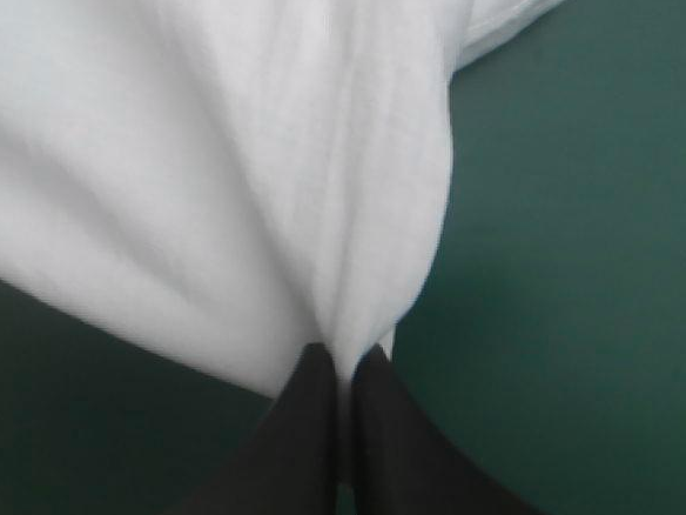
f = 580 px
Input: Find the depth of the surface at (681, 127). Give it in millimeters. Use a full sentence.
Output: The camera sees the surface at (681, 127) at a depth of 168 mm.
Input: Camera distance of the surface at (645, 136) (millimeters)? Use a full sentence.
Output: The photo places the surface at (645, 136) at a depth of 169 mm.
Input: What distance is the surface at (461, 426) from the camera at (millimeters)? Use a full sentence.
Output: The scene depth at the surface at (461, 426) is 181 mm.
Input: which of the surface at (524, 53) and the surface at (276, 452) does the camera see from farther away
Use a full sentence.
Output: Comparing how far the surface at (524, 53) and the surface at (276, 452) are from the camera, the farther is the surface at (524, 53).
Input: From the camera, how far is the surface at (614, 125) (millimeters)? Use a full sentence.
Output: The z-distance from the camera to the surface at (614, 125) is 169 mm.
